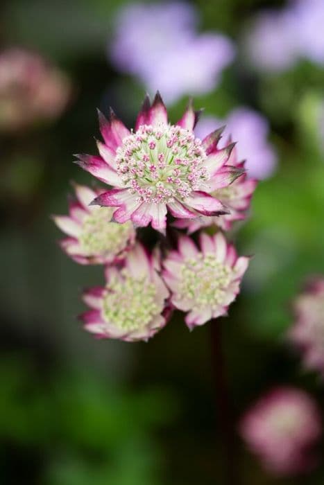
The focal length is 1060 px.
Q: Say the depth of the green flower center at <162, 163>. (Unit: meters) Round it. Reply in plain English.
A: Its depth is about 0.21 m.
Q: Determine whether the flower cluster at <162, 203> is narrower than 0.06 m. Answer yes or no.
A: Yes.
Q: will need to grip the green flower center at <162, 163>, how wide is it
(Unit: meters) Round it. Reply in plain English.
A: 0.02 m, roughly.
Q: Compute the norm of the vector from the green flower center at <162, 163> to the flower cluster at <162, 203>. (Unit: meters) Round it. Reply in plain English.
A: It's about 0.01 m.
Q: I'd like to know the width of the astrantia flower at <159, 168>. (Unit: meters) Round it. Reply in plain English.
A: I'd estimate 0.03 m.
